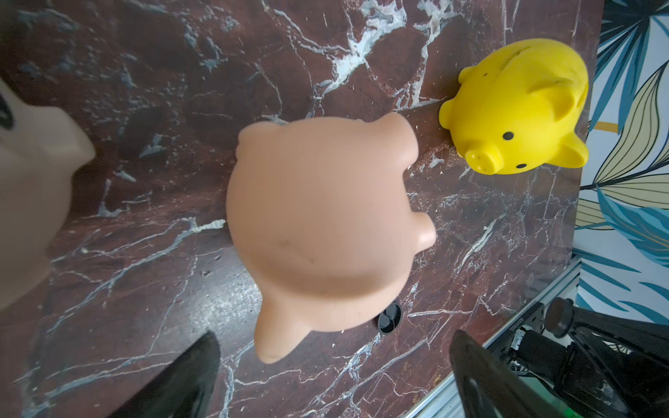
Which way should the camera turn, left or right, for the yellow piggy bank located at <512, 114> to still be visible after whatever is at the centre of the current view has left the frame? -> right
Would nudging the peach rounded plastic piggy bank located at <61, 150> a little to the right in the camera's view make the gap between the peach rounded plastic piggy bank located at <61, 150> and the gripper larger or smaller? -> smaller
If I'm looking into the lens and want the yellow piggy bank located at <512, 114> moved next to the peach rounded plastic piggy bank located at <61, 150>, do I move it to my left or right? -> right
